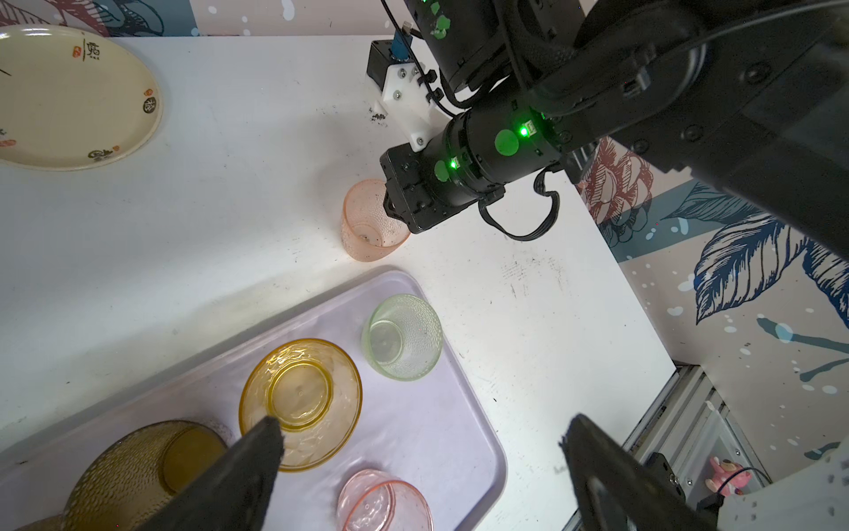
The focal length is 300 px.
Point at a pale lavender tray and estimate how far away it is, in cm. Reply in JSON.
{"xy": [436, 437], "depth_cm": 33.4}
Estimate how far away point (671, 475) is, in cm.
44.0
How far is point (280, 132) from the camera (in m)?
0.372
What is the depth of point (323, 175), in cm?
37.8
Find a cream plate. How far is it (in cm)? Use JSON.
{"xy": [69, 97], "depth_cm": 29.2}
